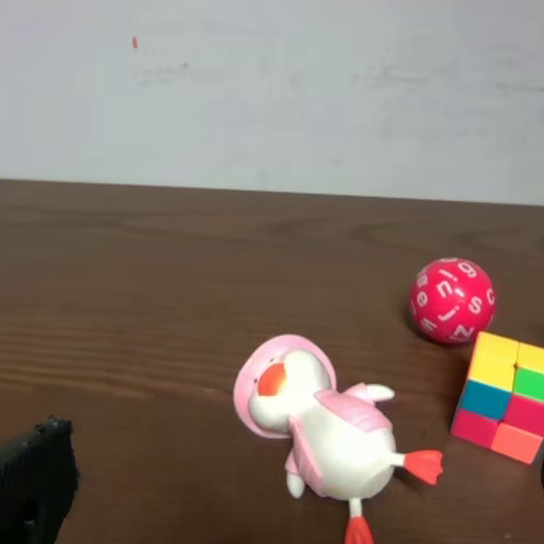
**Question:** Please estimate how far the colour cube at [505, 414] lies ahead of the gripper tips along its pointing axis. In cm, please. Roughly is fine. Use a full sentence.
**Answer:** Counting only the direction the gripper points, the colour cube at [505, 414] is ahead of the jaw tips by 14 cm.

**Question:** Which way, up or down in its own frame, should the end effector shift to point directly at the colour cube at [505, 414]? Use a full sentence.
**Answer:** To aim directly at the colour cube at [505, 414], the end effector must shift, in its own frame, down.

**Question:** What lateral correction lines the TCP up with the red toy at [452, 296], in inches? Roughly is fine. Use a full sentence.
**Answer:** With respect to the gripper tips, the lateral displacement of the red toy at [452, 296] is 4 in to the right.

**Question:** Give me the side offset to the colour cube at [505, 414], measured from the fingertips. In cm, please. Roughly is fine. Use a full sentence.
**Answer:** The side-to-side move that centers the gripper on the colour cube at [505, 414] is 12 cm to the right.

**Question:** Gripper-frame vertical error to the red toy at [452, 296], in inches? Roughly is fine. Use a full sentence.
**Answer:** The up/down move of the end effector in its own frame that lines it up with the red toy at [452, 296] is 4 in down.

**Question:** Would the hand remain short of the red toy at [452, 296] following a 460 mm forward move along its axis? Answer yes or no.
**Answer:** No.

